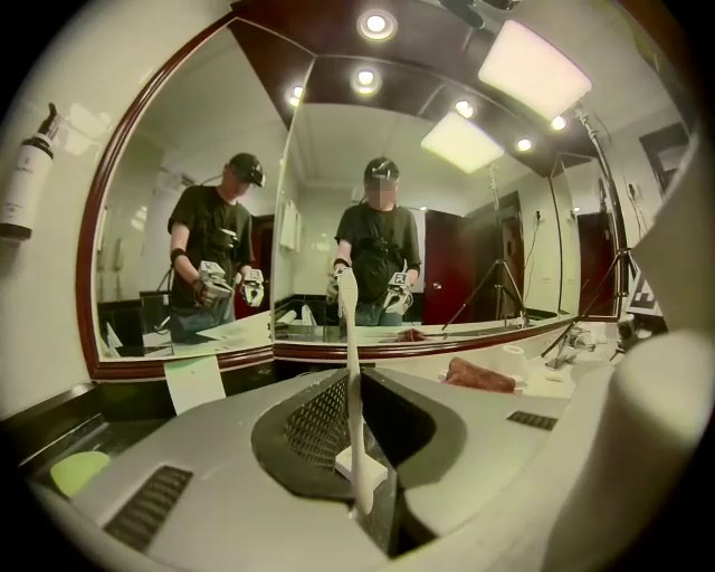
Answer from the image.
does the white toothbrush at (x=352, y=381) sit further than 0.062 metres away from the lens Yes.
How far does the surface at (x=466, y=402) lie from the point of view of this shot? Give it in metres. Approx. 0.053 metres.
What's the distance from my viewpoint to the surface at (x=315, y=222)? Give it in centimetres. Approx. 176.2 centimetres.
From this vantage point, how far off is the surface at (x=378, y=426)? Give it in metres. Approx. 0.082 metres.
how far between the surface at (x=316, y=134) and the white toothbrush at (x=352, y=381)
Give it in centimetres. Approx. 157.5 centimetres.
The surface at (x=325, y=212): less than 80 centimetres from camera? No.
